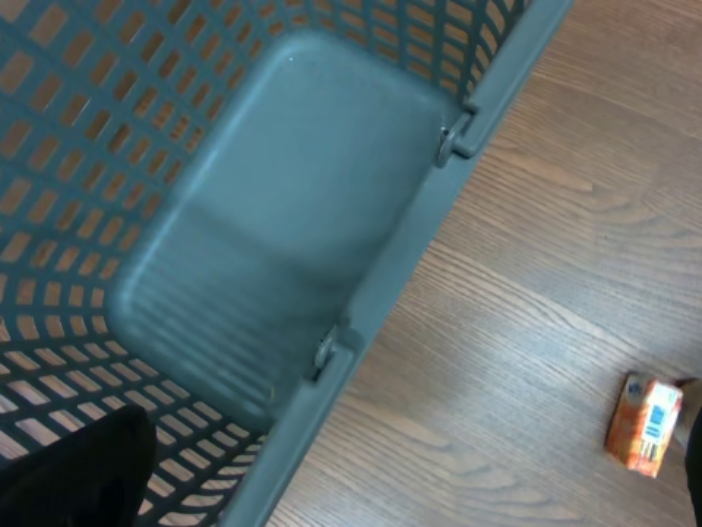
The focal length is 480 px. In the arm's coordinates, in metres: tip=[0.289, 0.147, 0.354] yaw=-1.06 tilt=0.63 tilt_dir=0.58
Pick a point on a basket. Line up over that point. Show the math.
Basket: at (208, 158)
Where the gripper would land: (424, 366)
Offset right in the image ≈ -0.216 m
Offset up in the image ≈ 0.200 m
Image right, in the arm's axes = (cos(yaw), sin(yaw)) = (cos(-1.06), sin(-1.06)) = (0.489, -0.872)
Image up, in the arm's axes = (-sin(yaw), cos(yaw)) = (0.872, 0.489)
Move = offset right × image right + offset up × image up = -0.216 × (0.489, -0.872) + 0.200 × (0.872, 0.489) = (0.069, 0.286) m
Target = tip + move = (0.289, 0.147) + (0.069, 0.286) = (0.358, 0.433) m
Length of the move = √(0.069² + 0.286²) = 0.294 m
Already lined up (within 0.02 m)? 0.294 ≥ 0.02, so no
